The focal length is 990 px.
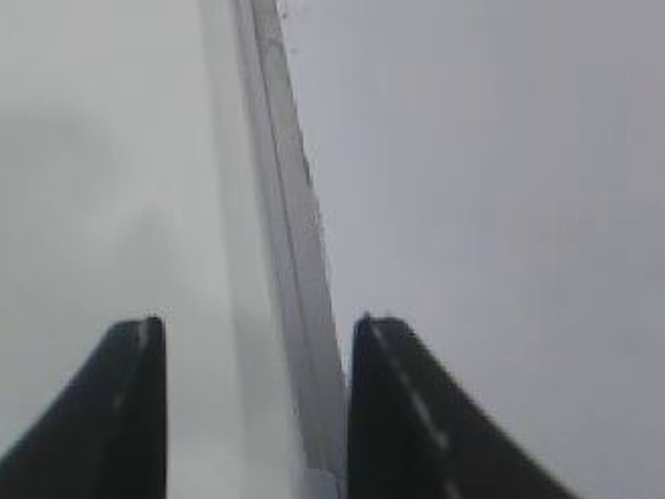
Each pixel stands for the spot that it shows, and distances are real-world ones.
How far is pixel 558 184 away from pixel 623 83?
0.198 feet

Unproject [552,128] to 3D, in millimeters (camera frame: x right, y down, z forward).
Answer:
(86, -48, 397)

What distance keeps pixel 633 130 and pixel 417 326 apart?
0.124 metres

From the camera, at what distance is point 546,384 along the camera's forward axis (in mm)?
341

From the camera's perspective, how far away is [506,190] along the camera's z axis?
0.380m

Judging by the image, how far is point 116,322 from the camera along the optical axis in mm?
347

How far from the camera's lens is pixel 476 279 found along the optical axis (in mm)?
360

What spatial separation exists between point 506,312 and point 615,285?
1.59 inches

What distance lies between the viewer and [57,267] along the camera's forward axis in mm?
356

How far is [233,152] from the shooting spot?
38.7cm

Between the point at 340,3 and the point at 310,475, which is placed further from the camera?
the point at 340,3

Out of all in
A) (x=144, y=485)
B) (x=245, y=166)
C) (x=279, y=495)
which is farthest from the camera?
(x=245, y=166)

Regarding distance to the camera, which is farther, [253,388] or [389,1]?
[389,1]

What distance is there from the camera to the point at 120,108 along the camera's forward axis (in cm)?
39.6

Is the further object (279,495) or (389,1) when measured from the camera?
(389,1)

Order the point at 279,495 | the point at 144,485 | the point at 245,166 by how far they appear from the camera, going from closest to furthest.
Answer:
the point at 144,485, the point at 279,495, the point at 245,166

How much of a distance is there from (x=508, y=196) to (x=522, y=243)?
0.067ft

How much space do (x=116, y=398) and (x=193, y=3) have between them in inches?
14.09

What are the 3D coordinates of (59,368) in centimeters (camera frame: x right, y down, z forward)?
(-9.2, 4.0, 33.7)

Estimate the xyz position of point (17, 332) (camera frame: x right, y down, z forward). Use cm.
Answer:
(-10.9, 2.9, 34.2)

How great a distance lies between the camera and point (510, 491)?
0.085 m

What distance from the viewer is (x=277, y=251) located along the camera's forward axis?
1.189 ft

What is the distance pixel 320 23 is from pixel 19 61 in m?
0.130
